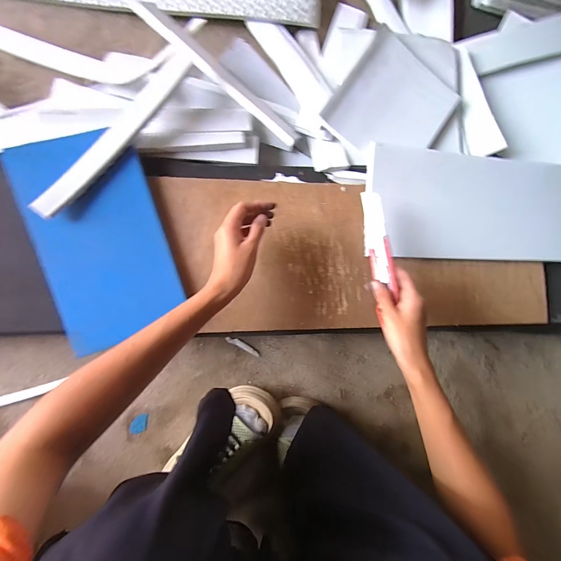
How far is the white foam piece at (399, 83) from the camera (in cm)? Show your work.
Edges: (423, 61), (359, 152)
Physical size ≈ 17.6 cm
Size in the image = √((423 − 359)² + (152 − 61)²) = 111 px
Focal length ≈ 300 px
Distance = focal length × physical size ÷ size in the image = 300 × 17.6 ÷ 111 = 47.6 cm
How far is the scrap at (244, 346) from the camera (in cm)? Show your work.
Edges: (226, 337), (260, 354)
Physical size ≈ 6.8 cm
Size in the image = √((260 − 226)² + (354 − 337)²) = 38 px
Distance = focal length × physical size ÷ size in the image = 300 × 6.8 ÷ 38 = 53.7 cm
